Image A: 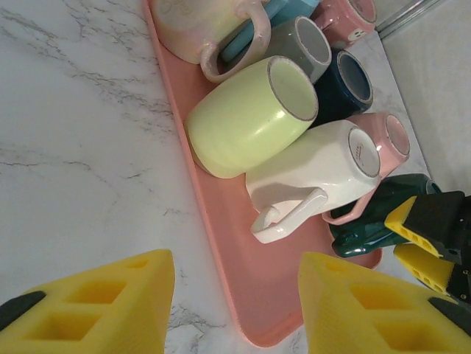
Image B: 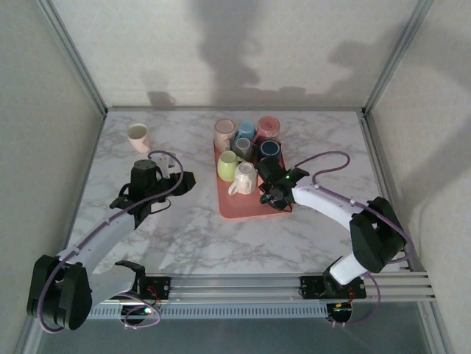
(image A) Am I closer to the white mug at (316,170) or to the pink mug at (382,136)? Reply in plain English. My pick is the white mug.
